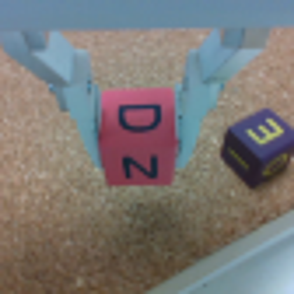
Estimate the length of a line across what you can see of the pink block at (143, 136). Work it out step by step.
Real size: about 3.3 cm
Edges: (99, 136), (173, 136)
Apparent size = 173 - 99 = 74 px
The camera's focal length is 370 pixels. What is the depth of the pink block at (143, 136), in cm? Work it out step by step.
Distance from the camera = focal length * real size / apparent size = 370 * 3.3 / 74 = 16.5 cm
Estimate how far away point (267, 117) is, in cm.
25.2
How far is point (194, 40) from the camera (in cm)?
35.7
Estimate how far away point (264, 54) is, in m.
0.345
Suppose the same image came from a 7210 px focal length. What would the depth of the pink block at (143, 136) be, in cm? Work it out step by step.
Distance from the camera = focal length * real size / apparent size = 7210 * 3.3 / 74 = 321.5 cm
